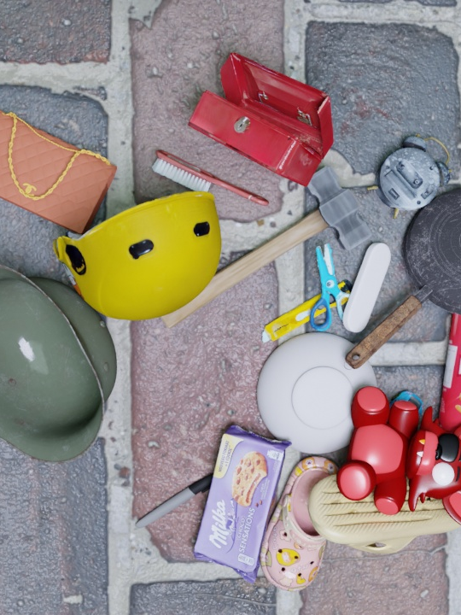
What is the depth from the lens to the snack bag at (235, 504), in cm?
110.3
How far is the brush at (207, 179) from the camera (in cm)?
110.4
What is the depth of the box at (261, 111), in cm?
104.5
